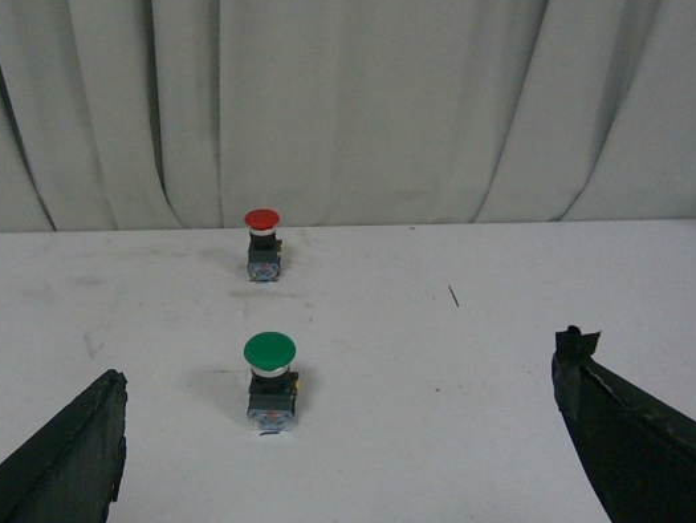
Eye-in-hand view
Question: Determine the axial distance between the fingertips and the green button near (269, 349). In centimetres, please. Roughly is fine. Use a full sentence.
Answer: The gripper's remaining advance to be level with the green button near (269, 349) is 23 centimetres.

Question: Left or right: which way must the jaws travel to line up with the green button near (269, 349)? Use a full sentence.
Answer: Compared with the jaws, the green button near (269, 349) is off to the left.

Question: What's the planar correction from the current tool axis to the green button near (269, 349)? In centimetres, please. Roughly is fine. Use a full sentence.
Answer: It's 1 centimetre to the left and 19 centimetres down in the gripper's frame.

